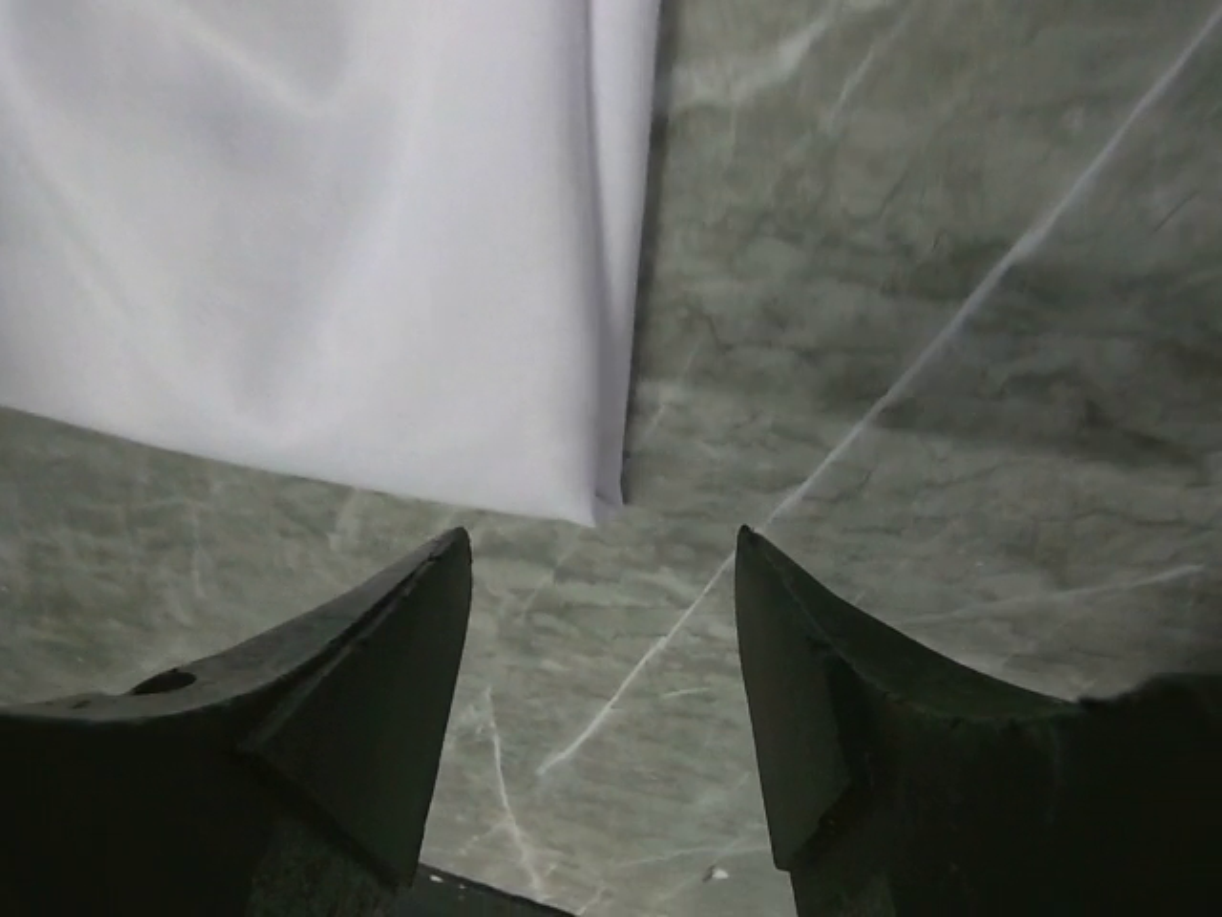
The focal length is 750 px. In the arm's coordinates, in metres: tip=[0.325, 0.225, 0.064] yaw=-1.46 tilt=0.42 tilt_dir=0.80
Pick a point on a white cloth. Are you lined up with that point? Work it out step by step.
White cloth: at (319, 237)
Where the gripper would land: (662, 425)
Offset right in the picture: about -0.074 m
Offset up in the picture: about 0.048 m
Picture right, in the arm's axes = (cos(yaw), sin(yaw)) = (cos(-1.46), sin(-1.46)) = (0.111, -0.994)
Picture up, in the arm's axes = (-sin(yaw), cos(yaw)) = (0.994, 0.111)
Move = offset right * picture right + offset up * picture up = -0.074 * (0.111, -0.994) + 0.048 * (0.994, 0.111) = (0.039, 0.079) m
Target = tip + move = (0.325, 0.225) + (0.039, 0.079) = (0.364, 0.304) m
Length of the move = sqrt(0.039^2 + 0.079^2) = 0.088 m
Lined up (within 0.02 m)? 0.088 >= 0.02, so no
